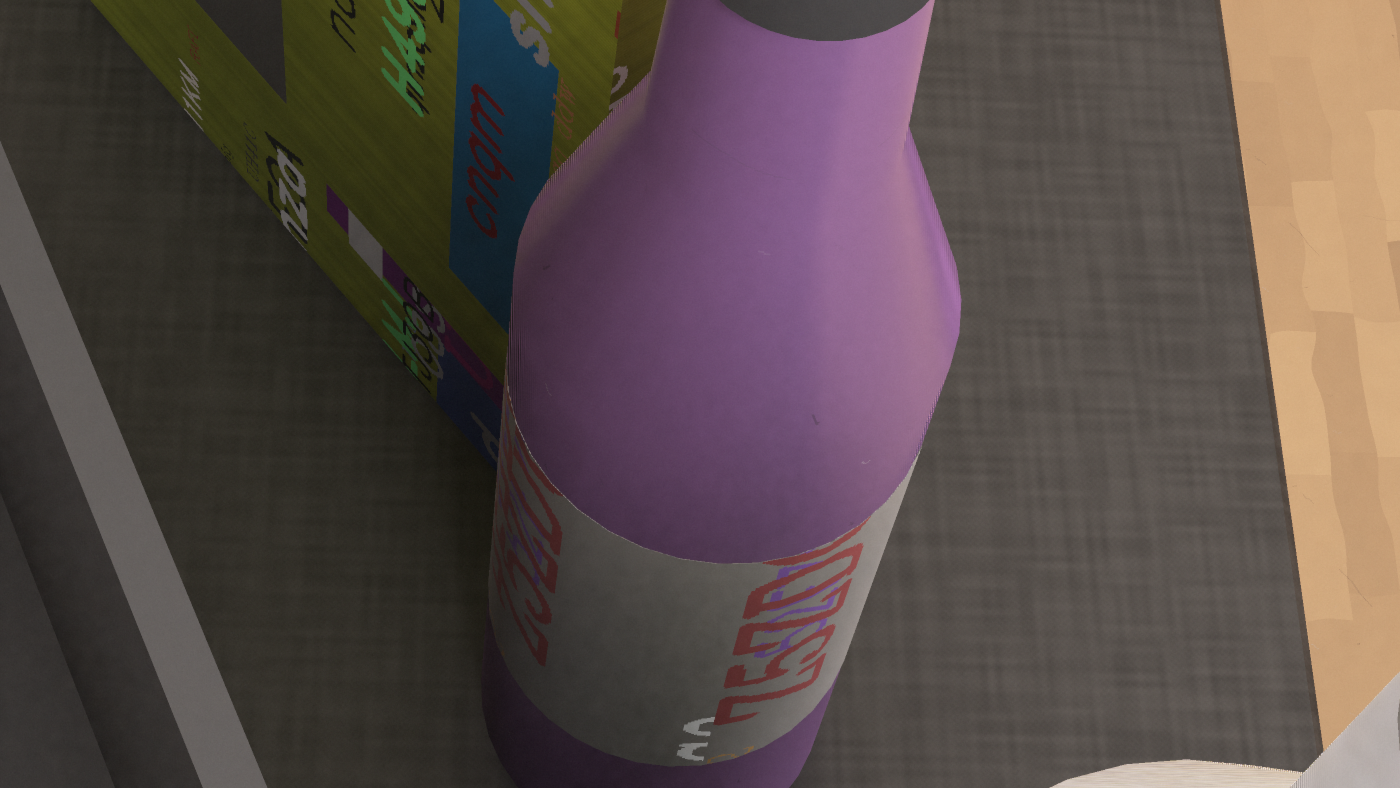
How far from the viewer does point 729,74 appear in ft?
1.016

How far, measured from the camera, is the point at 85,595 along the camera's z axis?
0.372 m

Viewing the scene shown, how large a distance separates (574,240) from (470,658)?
6.16 inches

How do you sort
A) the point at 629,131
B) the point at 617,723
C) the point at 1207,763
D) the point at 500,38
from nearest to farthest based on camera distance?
the point at 1207,763
the point at 629,131
the point at 500,38
the point at 617,723

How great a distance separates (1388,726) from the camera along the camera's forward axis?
195 millimetres

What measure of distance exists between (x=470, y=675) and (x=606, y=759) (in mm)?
52

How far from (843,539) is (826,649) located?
45mm

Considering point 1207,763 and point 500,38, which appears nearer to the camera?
point 1207,763

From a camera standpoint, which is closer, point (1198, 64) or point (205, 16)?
point (205, 16)

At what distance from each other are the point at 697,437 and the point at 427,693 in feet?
0.494

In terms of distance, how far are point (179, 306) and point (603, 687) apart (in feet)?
0.464

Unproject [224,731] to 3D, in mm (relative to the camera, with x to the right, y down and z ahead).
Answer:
(-51, 36, 302)

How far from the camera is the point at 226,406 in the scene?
0.512 metres

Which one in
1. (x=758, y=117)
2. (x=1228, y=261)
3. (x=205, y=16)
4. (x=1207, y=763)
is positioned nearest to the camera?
(x=1207, y=763)

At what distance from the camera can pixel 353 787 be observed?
1.571ft

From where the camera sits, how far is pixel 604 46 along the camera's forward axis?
0.376 metres

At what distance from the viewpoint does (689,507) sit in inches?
14.36

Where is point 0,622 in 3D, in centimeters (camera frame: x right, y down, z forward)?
(-12.1, 3.9, 48.4)

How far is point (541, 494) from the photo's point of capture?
0.388m

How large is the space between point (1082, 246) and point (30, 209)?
0.202m

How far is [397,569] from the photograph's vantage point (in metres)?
0.499

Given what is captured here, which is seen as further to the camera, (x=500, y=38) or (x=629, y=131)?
(x=500, y=38)

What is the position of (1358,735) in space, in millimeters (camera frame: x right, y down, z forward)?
(48, 25, 203)
